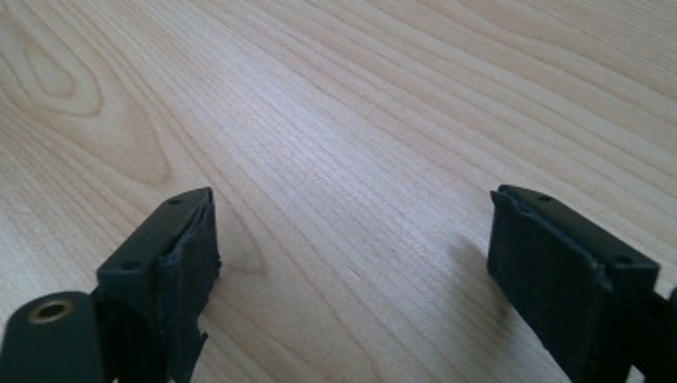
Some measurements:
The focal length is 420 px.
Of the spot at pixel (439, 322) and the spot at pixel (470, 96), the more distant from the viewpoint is the spot at pixel (470, 96).
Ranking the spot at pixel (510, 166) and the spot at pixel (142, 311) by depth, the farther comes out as the spot at pixel (510, 166).
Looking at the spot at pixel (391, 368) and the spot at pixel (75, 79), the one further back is the spot at pixel (75, 79).
